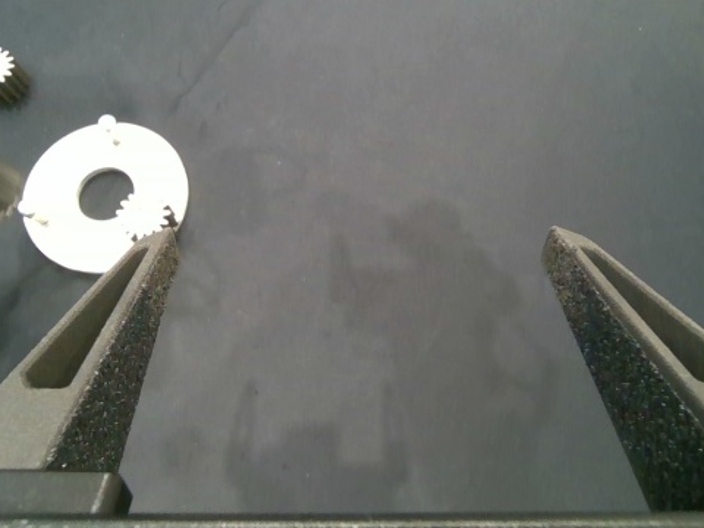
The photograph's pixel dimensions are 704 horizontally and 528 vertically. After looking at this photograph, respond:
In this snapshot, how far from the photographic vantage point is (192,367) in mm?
362

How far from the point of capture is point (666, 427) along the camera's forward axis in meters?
0.083

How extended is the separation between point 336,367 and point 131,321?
0.950ft

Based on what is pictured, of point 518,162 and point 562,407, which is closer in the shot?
point 562,407

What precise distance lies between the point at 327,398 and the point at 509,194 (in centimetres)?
23.5

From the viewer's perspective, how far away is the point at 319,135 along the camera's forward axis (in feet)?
1.405

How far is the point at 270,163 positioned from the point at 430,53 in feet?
0.629

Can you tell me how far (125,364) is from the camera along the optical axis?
0.291ft

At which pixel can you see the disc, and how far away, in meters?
(74,233), 0.375 meters

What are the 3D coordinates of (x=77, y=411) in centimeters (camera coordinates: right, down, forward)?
(-4.3, 2.3, 7.0)

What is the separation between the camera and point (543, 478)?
363 mm

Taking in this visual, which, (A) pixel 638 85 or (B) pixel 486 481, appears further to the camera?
(A) pixel 638 85

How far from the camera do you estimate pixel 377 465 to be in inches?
13.96

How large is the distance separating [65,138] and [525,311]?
41.7 cm

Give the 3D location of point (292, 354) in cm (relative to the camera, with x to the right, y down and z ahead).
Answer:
(-4.7, 7.1, 37.2)

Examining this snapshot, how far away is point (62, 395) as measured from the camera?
7.2 cm

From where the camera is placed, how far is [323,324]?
0.381 meters

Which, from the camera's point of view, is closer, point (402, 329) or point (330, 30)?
point (402, 329)
